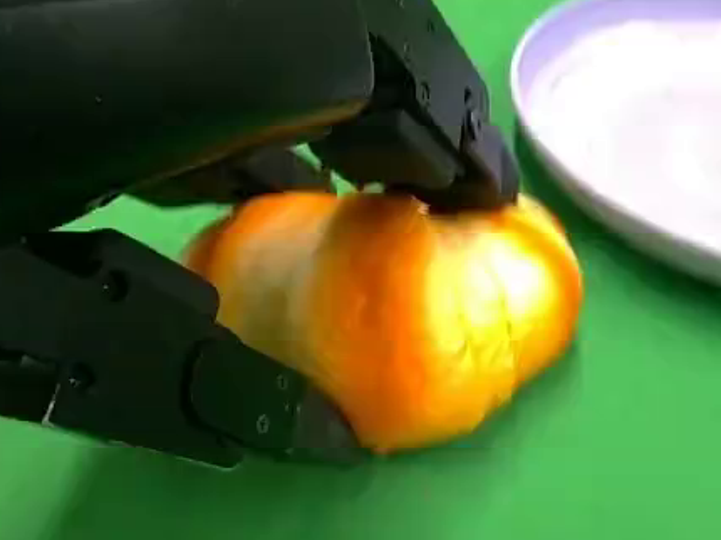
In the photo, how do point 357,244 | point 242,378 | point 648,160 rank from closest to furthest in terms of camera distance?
point 242,378 → point 357,244 → point 648,160

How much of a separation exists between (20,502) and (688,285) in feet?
0.602

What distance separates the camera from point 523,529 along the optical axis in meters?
0.141

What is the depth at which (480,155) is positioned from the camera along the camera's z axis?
0.134 m

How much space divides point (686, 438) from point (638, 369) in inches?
0.84

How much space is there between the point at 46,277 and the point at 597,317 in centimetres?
14.4

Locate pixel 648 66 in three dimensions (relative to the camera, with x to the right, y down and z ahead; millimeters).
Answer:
(118, -84, 268)

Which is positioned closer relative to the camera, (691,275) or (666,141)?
(691,275)

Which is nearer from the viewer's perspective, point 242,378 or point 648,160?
point 242,378

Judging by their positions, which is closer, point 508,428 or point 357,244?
point 357,244

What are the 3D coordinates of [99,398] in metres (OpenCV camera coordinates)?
(-0.035, 0.017, 0.090)

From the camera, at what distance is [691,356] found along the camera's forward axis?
0.171 meters

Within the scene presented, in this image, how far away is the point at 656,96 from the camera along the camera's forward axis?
10.02 inches

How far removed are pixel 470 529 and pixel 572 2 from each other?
0.715 feet

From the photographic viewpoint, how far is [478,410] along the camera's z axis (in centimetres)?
13.9

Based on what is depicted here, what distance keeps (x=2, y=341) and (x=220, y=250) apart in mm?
72

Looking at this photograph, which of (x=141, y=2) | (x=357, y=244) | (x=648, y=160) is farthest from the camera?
(x=648, y=160)

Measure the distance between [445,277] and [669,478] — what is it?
0.072m

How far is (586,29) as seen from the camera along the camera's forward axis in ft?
0.886

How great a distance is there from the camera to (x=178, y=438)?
100 mm

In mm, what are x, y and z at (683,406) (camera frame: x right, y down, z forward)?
(80, 34, 160)

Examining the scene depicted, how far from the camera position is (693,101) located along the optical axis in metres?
0.252

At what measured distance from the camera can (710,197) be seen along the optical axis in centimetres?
21.3
